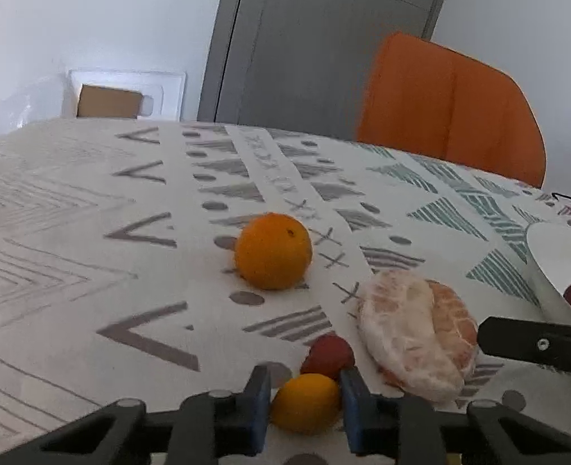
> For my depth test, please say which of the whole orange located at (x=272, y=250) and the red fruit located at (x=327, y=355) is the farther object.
the whole orange
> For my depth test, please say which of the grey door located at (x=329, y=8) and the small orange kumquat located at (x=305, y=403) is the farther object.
the grey door
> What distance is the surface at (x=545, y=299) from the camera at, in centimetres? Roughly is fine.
about 24cm
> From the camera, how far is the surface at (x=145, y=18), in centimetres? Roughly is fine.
about 134cm
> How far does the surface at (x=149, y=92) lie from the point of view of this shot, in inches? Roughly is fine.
about 58in
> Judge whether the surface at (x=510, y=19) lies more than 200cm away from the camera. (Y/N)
N
